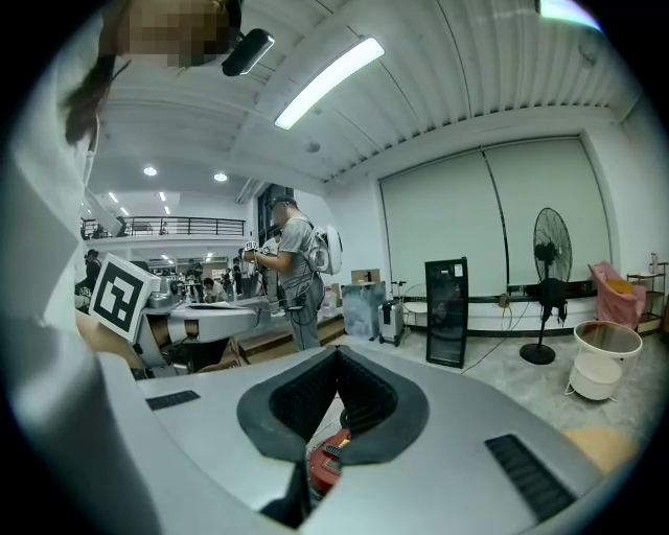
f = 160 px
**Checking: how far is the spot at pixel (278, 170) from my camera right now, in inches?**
Looks like 95.3 in.

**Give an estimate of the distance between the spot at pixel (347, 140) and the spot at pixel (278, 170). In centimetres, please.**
Around 128.4 cm.

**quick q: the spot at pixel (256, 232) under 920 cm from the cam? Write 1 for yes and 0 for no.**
1

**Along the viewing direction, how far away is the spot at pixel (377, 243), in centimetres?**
Close to 261.1 cm.

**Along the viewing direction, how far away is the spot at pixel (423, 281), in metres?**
Its depth is about 2.318 m.

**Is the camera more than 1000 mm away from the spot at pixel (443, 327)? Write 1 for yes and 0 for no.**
1

